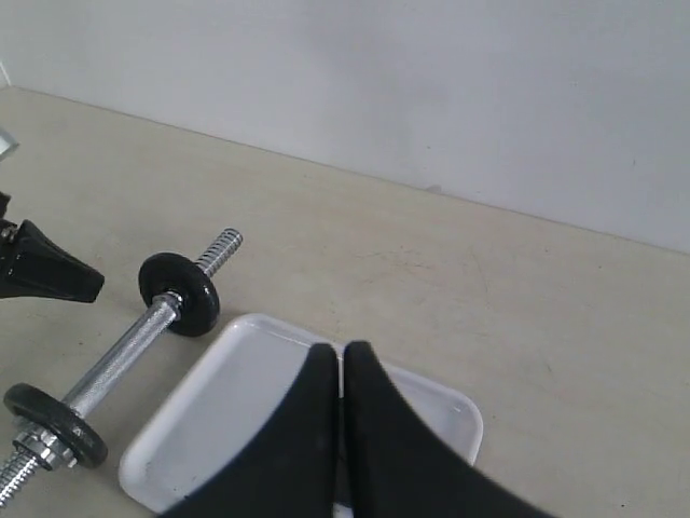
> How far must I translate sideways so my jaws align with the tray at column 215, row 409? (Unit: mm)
Centering the tool tip on the tray at column 215, row 409 calls for a sideways translation of 115 millimetres left.
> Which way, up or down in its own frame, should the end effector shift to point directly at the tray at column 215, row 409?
For pointing at the tray at column 215, row 409, the required vertical shift in the tool frame is down.
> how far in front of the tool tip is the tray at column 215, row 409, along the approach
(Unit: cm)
Along where the gripper points, the separation between its tips and the tray at column 215, row 409 is 30.2 centimetres.
